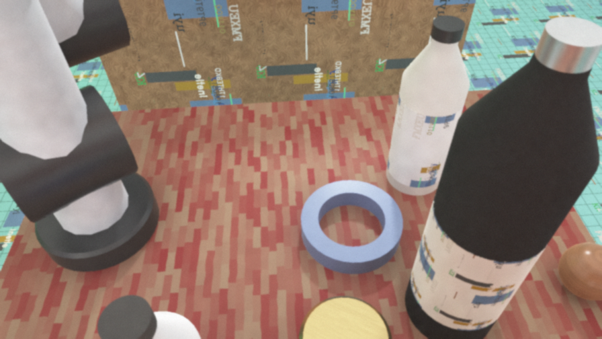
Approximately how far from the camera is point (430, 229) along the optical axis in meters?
0.365

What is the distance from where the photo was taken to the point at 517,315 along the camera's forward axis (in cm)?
45.6

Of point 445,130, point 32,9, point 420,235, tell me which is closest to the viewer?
point 32,9

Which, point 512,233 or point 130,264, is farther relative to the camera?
point 130,264

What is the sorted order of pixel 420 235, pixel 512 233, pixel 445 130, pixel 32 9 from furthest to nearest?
pixel 420 235, pixel 445 130, pixel 32 9, pixel 512 233

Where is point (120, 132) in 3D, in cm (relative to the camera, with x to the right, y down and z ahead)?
(-17.3, -3.5, 43.3)

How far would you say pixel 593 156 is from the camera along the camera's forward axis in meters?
0.269

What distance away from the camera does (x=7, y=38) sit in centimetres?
31.9

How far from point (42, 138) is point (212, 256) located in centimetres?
21.3

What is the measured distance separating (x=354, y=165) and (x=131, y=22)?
0.490m

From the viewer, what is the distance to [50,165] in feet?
1.334

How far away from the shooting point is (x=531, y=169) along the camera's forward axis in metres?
0.263

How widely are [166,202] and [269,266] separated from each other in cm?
16.3

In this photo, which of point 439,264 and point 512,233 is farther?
point 439,264

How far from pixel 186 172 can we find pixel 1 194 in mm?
1419

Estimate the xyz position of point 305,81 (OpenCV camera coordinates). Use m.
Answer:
(0.009, -0.178, 0.914)

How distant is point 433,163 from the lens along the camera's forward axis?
20.60 inches

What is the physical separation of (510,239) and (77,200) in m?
0.395

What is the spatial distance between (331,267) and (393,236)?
0.076m

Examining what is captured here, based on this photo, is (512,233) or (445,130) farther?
(445,130)

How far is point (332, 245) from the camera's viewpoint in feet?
1.606

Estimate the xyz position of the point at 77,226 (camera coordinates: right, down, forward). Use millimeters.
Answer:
(-238, 60, 482)

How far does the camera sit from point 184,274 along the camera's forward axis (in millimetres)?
496
